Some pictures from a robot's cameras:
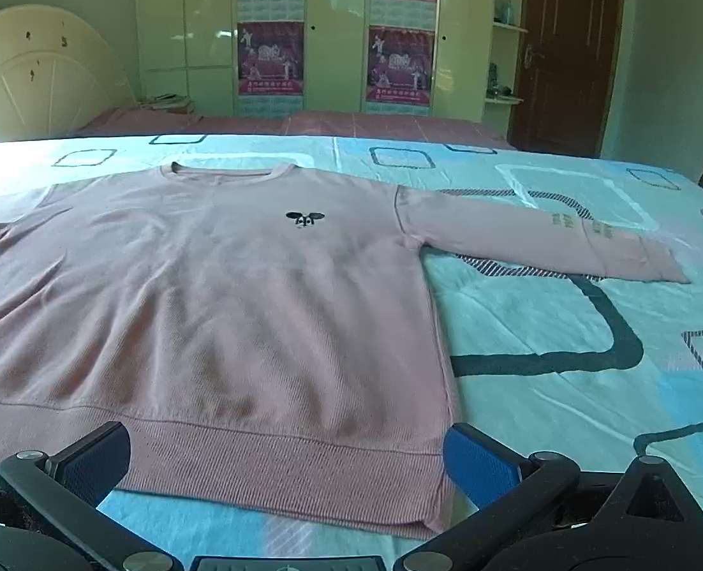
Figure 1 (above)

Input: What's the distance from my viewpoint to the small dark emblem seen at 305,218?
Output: Roughly 56.8cm.
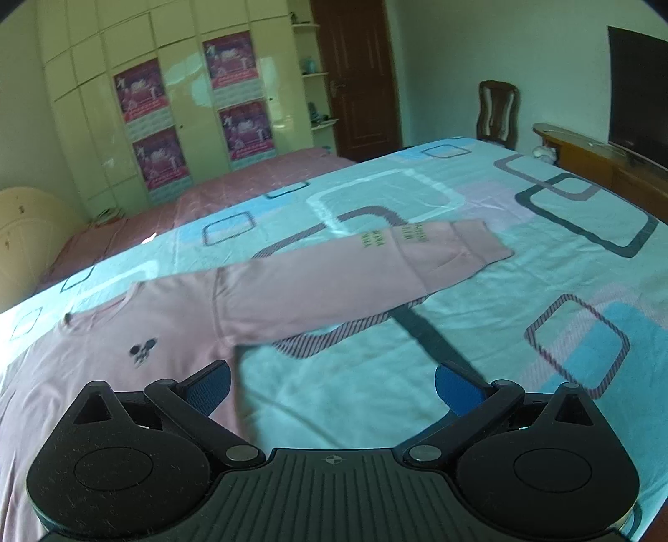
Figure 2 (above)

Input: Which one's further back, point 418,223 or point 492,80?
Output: Point 492,80.
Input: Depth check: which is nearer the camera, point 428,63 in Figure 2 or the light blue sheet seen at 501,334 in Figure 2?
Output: The light blue sheet seen at 501,334 in Figure 2.
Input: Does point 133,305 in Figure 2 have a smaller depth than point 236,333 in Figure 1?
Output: Nope.
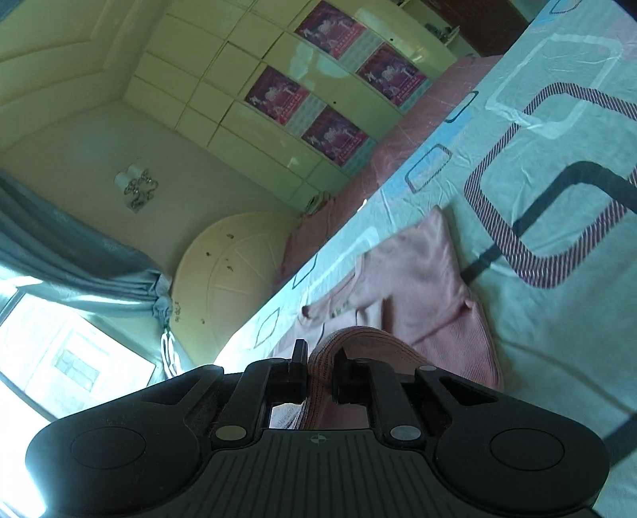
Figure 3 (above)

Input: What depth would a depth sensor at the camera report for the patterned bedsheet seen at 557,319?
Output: Roughly 17.7cm.
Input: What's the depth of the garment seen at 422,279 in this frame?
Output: Roughly 36.0cm.
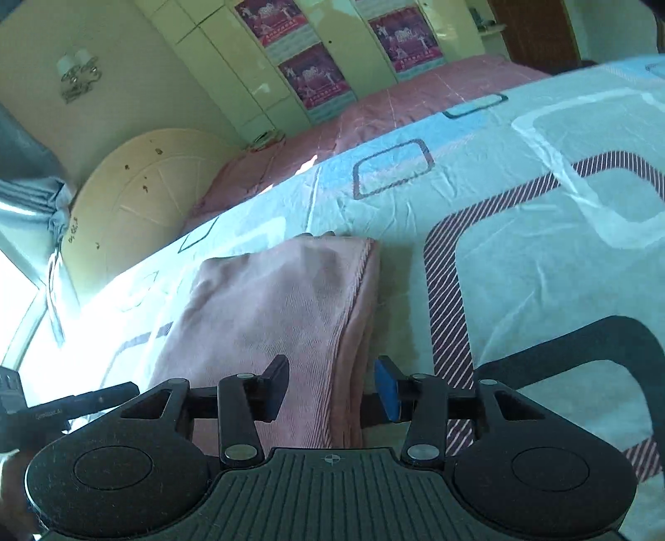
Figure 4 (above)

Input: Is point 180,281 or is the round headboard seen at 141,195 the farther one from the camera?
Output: The round headboard seen at 141,195.
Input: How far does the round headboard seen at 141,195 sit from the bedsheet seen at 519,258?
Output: Roughly 170.2cm.
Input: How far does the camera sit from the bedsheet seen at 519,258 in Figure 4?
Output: Roughly 20.5cm.
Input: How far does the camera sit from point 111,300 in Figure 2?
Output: Roughly 48.1cm.
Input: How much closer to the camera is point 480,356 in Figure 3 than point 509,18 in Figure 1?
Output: 252.3cm.
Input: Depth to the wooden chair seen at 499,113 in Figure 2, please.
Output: Roughly 194.8cm.
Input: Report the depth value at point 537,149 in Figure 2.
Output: Roughly 158.3cm.
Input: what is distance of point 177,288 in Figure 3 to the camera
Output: Roughly 148.8cm.
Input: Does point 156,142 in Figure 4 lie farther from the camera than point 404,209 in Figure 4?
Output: Yep.
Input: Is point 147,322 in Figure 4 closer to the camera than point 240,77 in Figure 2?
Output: Yep.
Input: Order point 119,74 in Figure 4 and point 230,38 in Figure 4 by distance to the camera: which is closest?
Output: Point 119,74 in Figure 4.
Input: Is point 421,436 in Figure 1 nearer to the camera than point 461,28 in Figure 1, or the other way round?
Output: Point 421,436 in Figure 1.
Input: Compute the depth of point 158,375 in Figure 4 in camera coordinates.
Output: Roughly 27.8cm.
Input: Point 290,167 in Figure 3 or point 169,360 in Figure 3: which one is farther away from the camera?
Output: Point 290,167 in Figure 3.
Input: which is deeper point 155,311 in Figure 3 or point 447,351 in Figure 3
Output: Point 155,311 in Figure 3.
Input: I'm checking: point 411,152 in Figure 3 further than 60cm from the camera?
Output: Yep.
